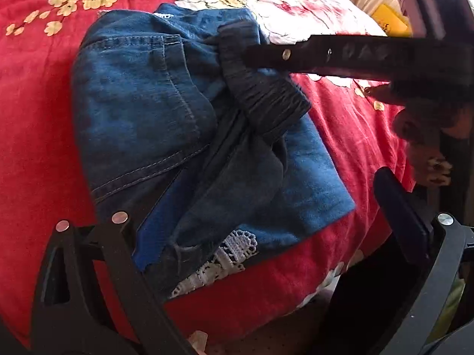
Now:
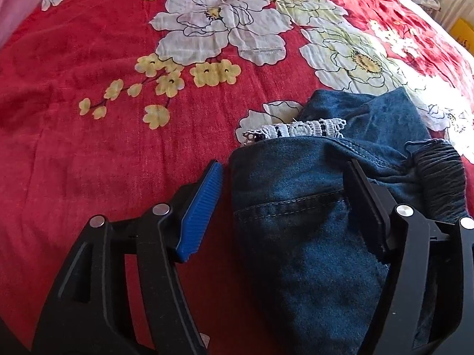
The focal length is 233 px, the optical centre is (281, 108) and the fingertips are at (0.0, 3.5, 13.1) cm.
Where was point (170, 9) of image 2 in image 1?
out of view
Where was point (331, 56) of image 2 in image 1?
out of view
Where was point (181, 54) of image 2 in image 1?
out of view
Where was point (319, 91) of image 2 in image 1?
[163, 3]
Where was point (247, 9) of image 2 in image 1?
out of view
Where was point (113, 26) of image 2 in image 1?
out of view
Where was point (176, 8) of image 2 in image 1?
out of view
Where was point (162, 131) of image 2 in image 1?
[54, 36]
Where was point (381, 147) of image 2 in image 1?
[197, 28]
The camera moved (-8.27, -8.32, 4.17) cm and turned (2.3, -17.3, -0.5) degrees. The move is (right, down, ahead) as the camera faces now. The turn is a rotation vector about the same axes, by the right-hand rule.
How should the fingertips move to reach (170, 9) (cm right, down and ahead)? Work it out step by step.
Same point in image 1: out of view, so can't triangulate
Estimated depth: about 23.2 cm
Right of the camera: about -12.8 cm
Down from the camera: about -11.4 cm
From the fingertips = (right, down, depth) - fingertips = (-12.8, -11.4, 23.2) - (0.0, 3.5, 13.1) = (-12.8, -14.9, 10.1) cm
Is that point where the fingertips would close? no
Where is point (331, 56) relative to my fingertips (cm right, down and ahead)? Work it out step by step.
Same point in image 1: out of view, so can't triangulate
Estimated depth: about 25.5 cm
Right of the camera: about 5.7 cm
Down from the camera: about -5.8 cm
From the fingertips = (right, down, depth) - fingertips = (5.7, -5.8, 25.5) - (0.0, 3.5, 13.1) = (5.7, -9.3, 12.4) cm
Is that point where the fingertips would close? no
